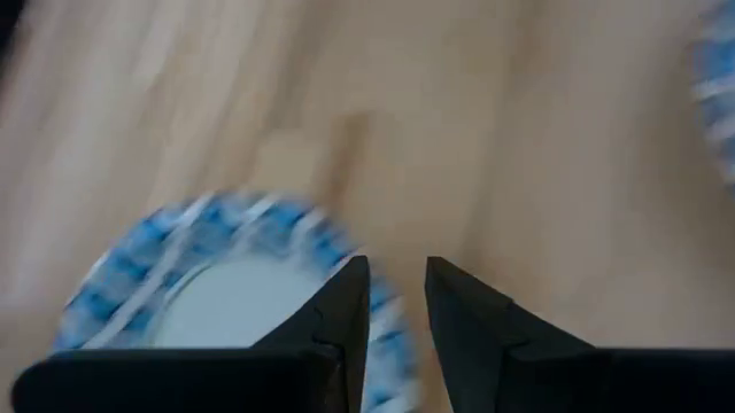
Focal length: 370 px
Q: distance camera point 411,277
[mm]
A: 203
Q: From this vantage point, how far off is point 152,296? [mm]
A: 211
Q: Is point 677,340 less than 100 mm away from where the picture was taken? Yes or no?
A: no
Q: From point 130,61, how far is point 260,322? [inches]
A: 8.7
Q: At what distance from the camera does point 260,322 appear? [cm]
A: 20.9
